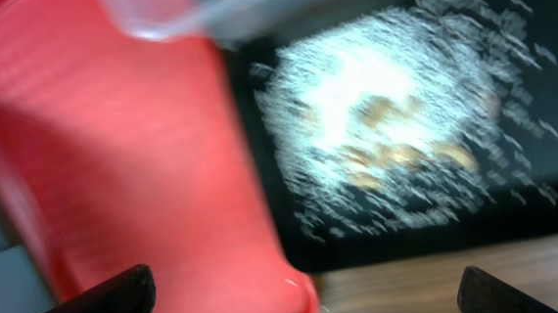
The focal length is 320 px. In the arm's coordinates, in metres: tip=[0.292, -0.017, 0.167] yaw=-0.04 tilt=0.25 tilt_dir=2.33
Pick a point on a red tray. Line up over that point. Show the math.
Red tray: pixel (127, 183)
Where the gripper would land: (346, 156)
Error right in the picture ~ -0.217 m
Error up in the picture ~ -0.042 m
Picture right, in the arm's axes = (cos(yaw), sin(yaw)) = (cos(-0.04), sin(-0.04)) = (0.999, -0.040)
Picture up, in the arm's axes = (-sin(yaw), cos(yaw)) = (0.040, 0.999)
Move = error right * picture right + error up * picture up = -0.217 * (0.999, -0.040) + (-0.042) * (0.040, 0.999) = (-0.218, -0.033) m
Goal = tip + move = (0.292, -0.017) + (-0.218, -0.033) = (0.074, -0.050) m
Distance to move = sqrt((-0.218)**2 + (-0.033)**2) = 0.220 m
Lined up before the move (within 0.02 m)? 0.220 >= 0.02, so no
